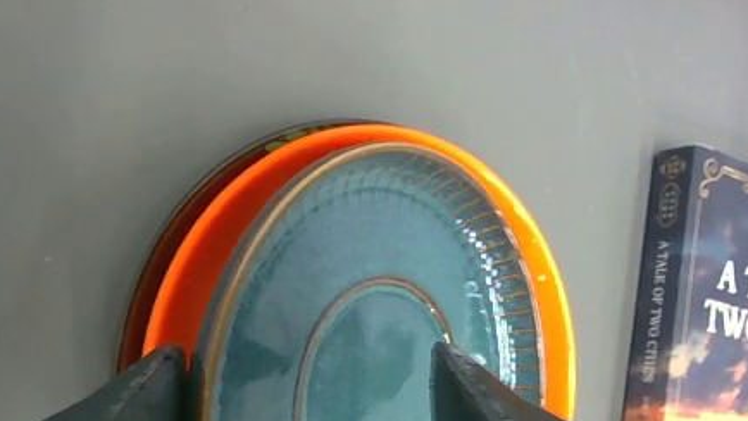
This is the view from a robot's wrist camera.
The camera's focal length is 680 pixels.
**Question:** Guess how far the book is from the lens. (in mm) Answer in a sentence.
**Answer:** That's 285mm.

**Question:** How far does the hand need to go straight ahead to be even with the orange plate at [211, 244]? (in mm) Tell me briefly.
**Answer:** About 35mm along the axis.

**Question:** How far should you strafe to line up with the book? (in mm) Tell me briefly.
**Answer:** 184mm to the right, more or less.

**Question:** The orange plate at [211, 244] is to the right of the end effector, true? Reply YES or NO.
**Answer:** NO

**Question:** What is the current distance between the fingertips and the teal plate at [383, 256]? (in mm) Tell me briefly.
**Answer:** 53mm away.

